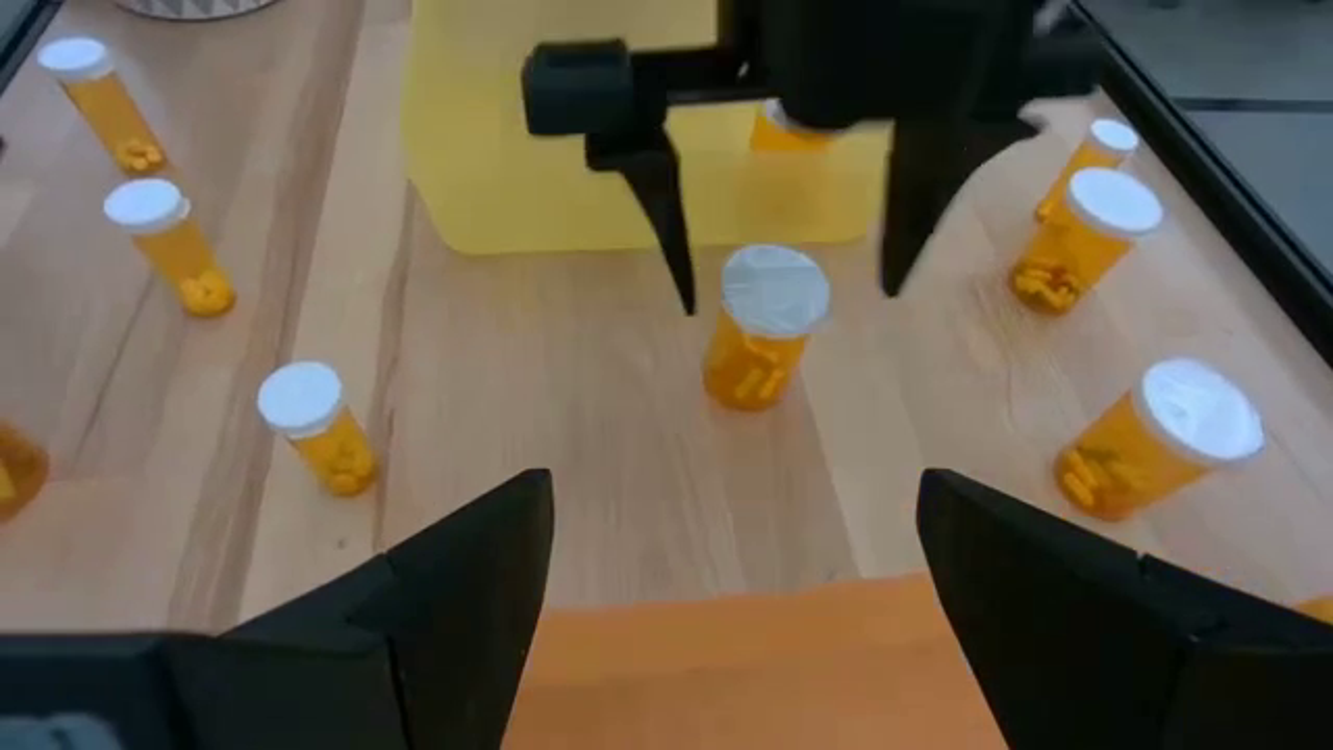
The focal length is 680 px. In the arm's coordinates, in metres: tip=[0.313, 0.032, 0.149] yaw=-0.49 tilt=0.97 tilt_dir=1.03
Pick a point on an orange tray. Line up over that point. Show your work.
Orange tray: at (730, 634)
Where the gripper would land: (667, 689)
Offset right in the picture ~ 0.024 m
Offset up in the picture ~ 0.019 m
Picture right, in the arm's axes = (cos(yaw), sin(yaw)) = (cos(-0.49), sin(-0.49)) = (0.882, -0.471)
Picture up, in the arm's axes = (-sin(yaw), cos(yaw)) = (0.471, 0.882)
Move = offset right * picture right + offset up * picture up = 0.024 * (0.882, -0.471) + 0.019 * (0.471, 0.882) = (0.030, 0.005) m
New position = tip + move = (0.313, 0.032) + (0.030, 0.005) = (0.343, 0.037) m
Length of the move = sqrt(0.030**2 + 0.005**2) = 0.030 m
Already lined up (within 0.02 m)? 0.030 >= 0.02, so no
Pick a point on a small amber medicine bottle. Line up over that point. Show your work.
Small amber medicine bottle: at (765, 330)
Where the gripper would land: (667, 689)
Offset right in the picture ~ 0.032 m
Offset up in the picture ~ 0.116 m
Picture right, in the arm's axes = (cos(yaw), sin(yaw)) = (cos(-0.49), sin(-0.49)) = (0.882, -0.471)
Picture up, in the arm's axes = (-sin(yaw), cos(yaw)) = (0.471, 0.882)
Move = offset right * picture right + offset up * picture up = 0.032 * (0.882, -0.471) + 0.116 * (0.471, 0.882) = (0.083, 0.087) m
New position = tip + move = (0.313, 0.032) + (0.083, 0.087) = (0.396, 0.119) m
Length of the move = sqrt(0.083**2 + 0.087**2) = 0.120 m
Already lined up (within 0.02 m)? 0.120 >= 0.02, so no
